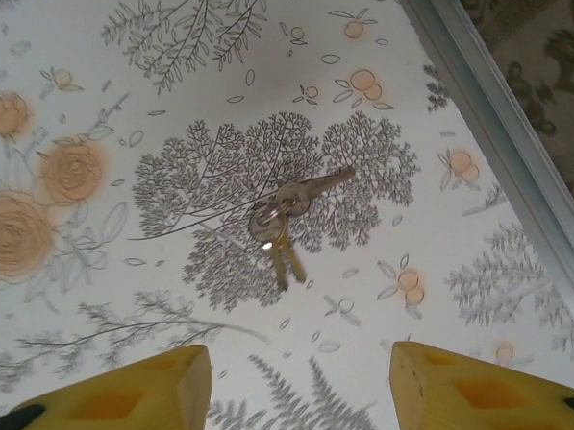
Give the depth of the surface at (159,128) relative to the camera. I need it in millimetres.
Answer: About 175 mm
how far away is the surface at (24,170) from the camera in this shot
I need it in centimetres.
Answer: About 17.5 cm
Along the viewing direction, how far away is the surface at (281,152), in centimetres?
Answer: About 17.5 cm
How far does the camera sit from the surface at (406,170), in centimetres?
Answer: About 17.5 cm
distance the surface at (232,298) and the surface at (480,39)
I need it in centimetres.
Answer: About 20.8 cm
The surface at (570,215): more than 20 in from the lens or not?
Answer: Nope
